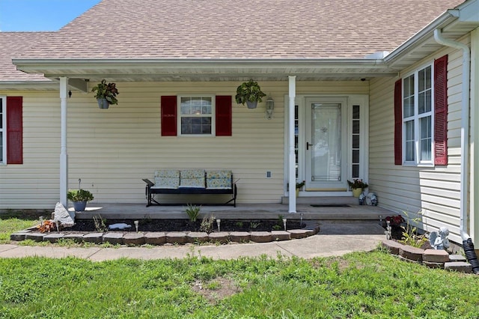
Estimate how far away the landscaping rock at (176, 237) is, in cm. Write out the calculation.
Edge pixels: (166, 237), (186, 238)
Actual size ≈ 29.2 cm
Size in the image = √((186 − 166)² + (238 − 237)²) = 20 px
Focal length ≈ 350 px
Depth = focal length × actual size ÷ size in the image = 350 × 29.2 ÷ 20 = 511.0 cm
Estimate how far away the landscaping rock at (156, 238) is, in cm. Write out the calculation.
Edge pixels: (144, 238), (166, 238)
Actual size ≈ 30.2 cm
Size in the image = 166 − 144 = 22 px
Depth = focal length × actual size ÷ size in the image = 350 × 30.2 ÷ 22 = 480.5 cm
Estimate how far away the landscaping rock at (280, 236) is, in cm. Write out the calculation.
Edge pixels: (271, 235), (290, 235)
Actual size ≈ 27.8 cm
Size in the image = 290 − 271 = 19 px
Depth = focal length × actual size ÷ size in the image = 350 × 27.8 ÷ 19 = 512.1 cm
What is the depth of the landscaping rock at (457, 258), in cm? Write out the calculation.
Edge pixels: (449, 258), (465, 257)
Actual size ≈ 18.6 cm
Size in the image = √((465 − 449)² + (258 − 257)²) = 16 px
Depth = focal length × actual size ÷ size in the image = 350 × 18.6 ÷ 16 = 406.9 cm
